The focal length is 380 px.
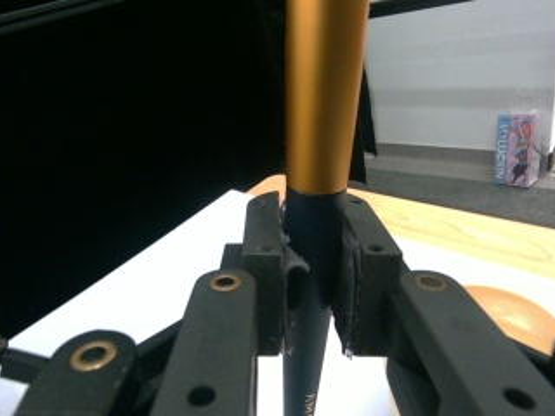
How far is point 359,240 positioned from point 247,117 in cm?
138.3

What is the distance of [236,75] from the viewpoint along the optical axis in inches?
52.74

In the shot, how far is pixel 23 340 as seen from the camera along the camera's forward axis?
44.4cm

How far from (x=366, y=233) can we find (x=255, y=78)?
1.419 m

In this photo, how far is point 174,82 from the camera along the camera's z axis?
45.85 inches

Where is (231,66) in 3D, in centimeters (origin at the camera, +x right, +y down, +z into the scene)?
(-16.2, -49.7, 132.0)

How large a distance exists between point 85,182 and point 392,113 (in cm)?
136.3

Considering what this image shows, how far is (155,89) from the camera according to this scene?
1124 mm

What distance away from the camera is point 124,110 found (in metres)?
1.064

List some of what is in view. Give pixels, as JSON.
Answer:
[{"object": "cream round cup", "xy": [514, 318]}]

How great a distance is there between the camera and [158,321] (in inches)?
16.42

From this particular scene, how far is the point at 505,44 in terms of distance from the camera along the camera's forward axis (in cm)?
133.8

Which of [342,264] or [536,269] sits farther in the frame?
[536,269]

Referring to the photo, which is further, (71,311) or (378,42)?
(378,42)

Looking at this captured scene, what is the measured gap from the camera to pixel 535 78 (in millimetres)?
1339

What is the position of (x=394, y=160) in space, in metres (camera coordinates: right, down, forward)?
(0.578, -0.236, 1.876)

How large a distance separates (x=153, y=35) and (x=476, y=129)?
1284 millimetres

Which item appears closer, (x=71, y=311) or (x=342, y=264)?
(x=342, y=264)
